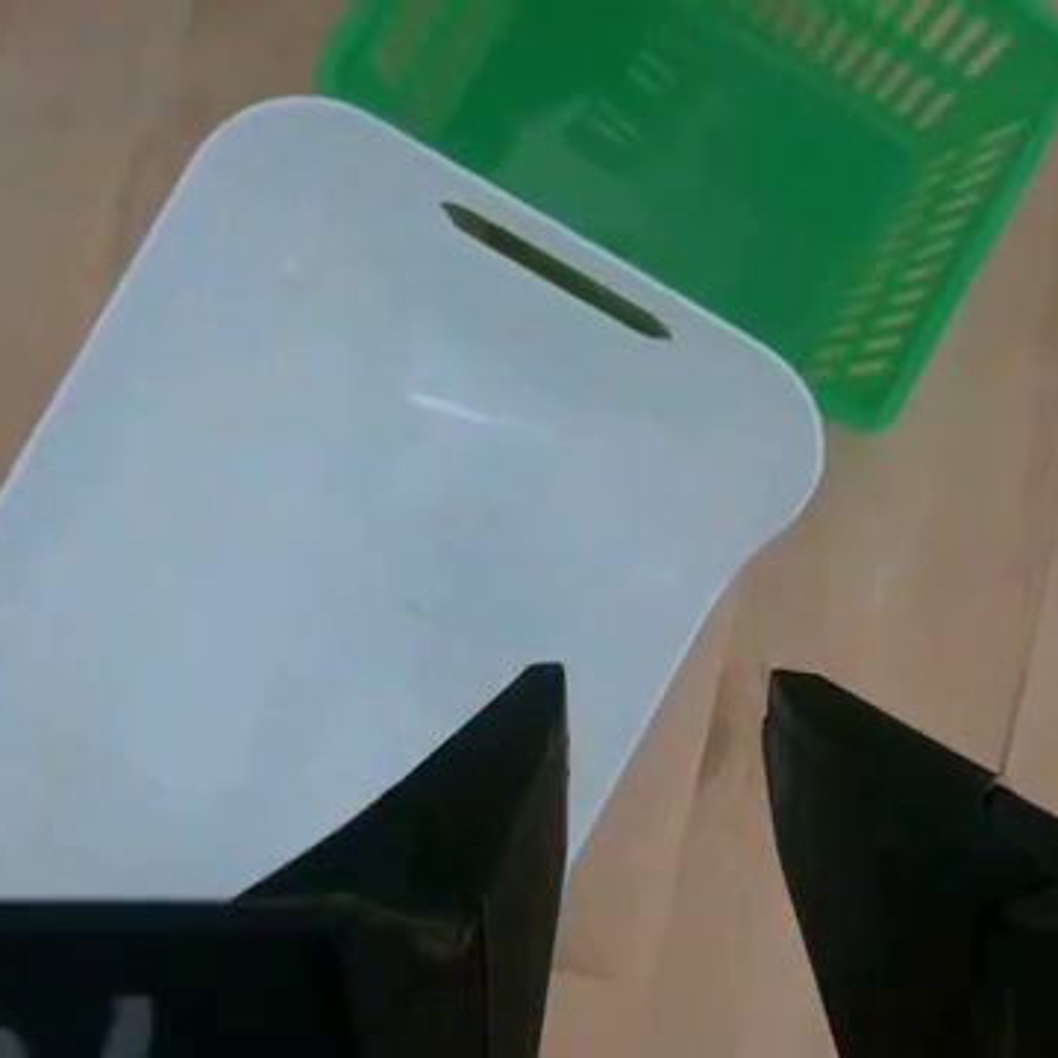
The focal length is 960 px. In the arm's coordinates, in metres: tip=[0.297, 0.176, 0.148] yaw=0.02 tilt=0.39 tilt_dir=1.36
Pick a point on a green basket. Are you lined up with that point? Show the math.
Green basket: pixel (786, 145)
Spot straight below the gripper: (575, 611)
Offset right in the picture ~ 0.061 m
Offset up in the picture ~ 0.134 m
Picture right, in the arm's axes = (cos(yaw), sin(yaw)) = (cos(0.02), sin(0.02)) = (1.000, 0.020)
Picture up, in the arm's axes = (-sin(yaw), cos(yaw)) = (-0.020, 1.000)
Move = offset right * picture right + offset up * picture up = 0.061 * (1.000, 0.020) + 0.134 * (-0.020, 1.000) = (0.058, 0.135) m
New position = tip + move = (0.297, 0.176) + (0.058, 0.135) = (0.355, 0.311) m
Distance to move = sqrt(0.058**2 + 0.135**2) = 0.147 m
Lined up (within 0.02 m)? 0.147 >= 0.02, so no
